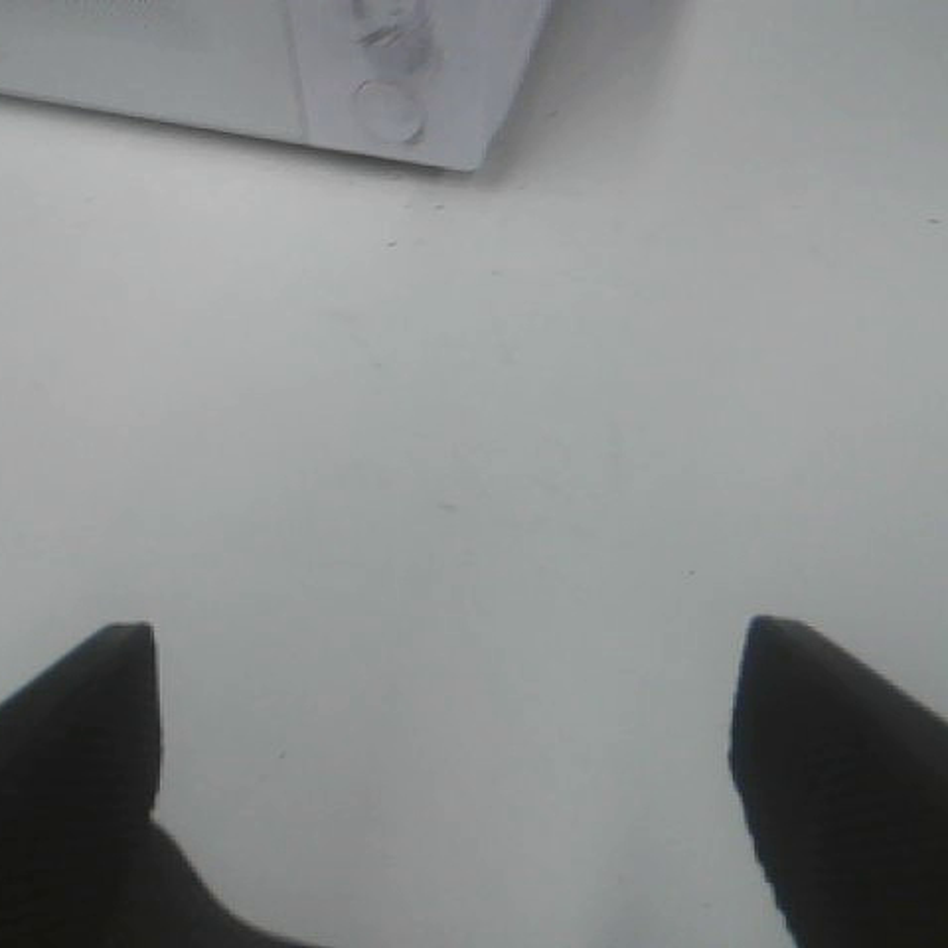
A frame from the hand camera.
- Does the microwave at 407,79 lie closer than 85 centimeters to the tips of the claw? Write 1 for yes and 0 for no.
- 1
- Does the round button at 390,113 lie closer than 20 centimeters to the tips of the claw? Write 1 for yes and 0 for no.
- 0
